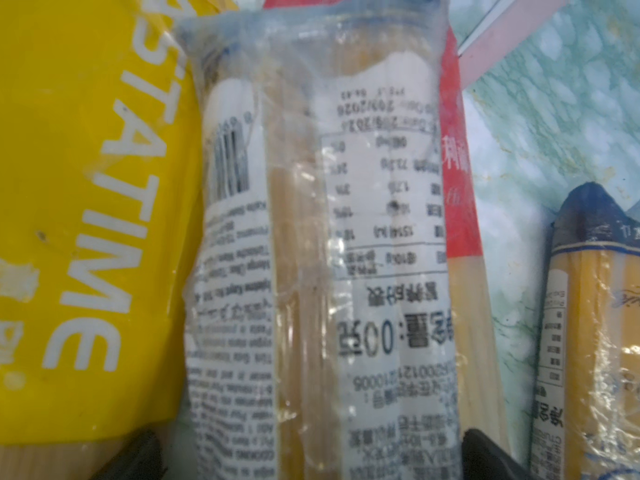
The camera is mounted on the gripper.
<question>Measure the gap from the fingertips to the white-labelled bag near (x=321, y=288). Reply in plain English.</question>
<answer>Roughly 2.1 inches.</answer>
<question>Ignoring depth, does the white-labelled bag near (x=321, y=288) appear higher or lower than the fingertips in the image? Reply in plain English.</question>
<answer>In the image, the white-labelled bag near (x=321, y=288) appears higher than the fingertips.</answer>
